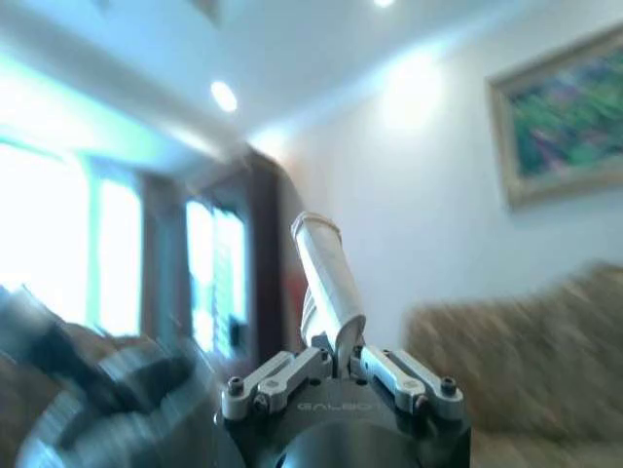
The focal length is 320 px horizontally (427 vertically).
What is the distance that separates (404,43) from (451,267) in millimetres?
1342

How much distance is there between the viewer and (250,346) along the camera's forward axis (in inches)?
98.15

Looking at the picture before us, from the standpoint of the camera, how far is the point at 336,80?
2778 millimetres

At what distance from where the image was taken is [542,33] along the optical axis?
77.17 inches

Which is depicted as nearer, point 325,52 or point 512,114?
point 512,114

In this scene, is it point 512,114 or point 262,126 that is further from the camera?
point 262,126

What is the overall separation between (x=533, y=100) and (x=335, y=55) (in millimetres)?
1417

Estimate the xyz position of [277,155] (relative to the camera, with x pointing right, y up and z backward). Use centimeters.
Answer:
(-36.8, 63.5, -316.7)

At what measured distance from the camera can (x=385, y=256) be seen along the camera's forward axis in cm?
239.1

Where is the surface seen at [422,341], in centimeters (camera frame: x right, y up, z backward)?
(63.8, -44.8, -186.4)

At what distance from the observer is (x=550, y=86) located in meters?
1.895

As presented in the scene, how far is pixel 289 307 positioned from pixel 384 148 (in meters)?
1.318

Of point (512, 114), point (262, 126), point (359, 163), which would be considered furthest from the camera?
point (262, 126)

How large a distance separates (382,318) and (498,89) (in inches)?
55.09

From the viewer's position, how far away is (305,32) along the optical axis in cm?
237.4

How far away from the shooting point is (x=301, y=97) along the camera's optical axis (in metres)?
2.959

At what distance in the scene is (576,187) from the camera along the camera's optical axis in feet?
5.845
